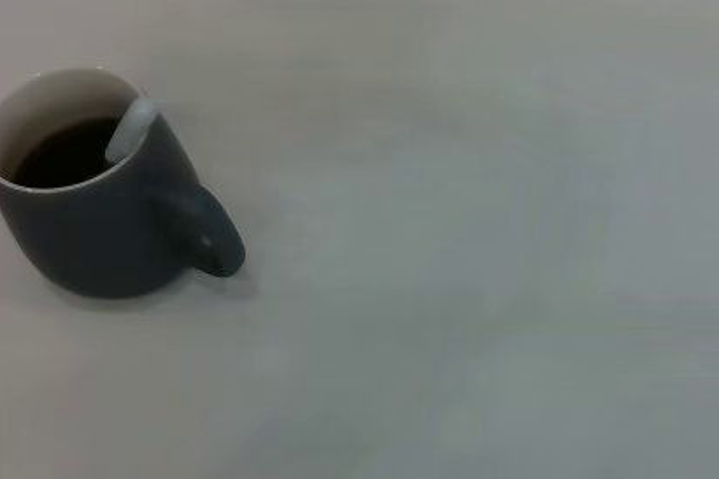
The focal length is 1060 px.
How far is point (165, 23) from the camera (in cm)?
74.1
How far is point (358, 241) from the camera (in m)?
0.66
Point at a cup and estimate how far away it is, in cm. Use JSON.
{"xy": [114, 234], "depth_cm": 57.2}
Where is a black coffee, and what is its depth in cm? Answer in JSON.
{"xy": [69, 158], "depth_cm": 59.1}
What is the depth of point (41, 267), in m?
0.61
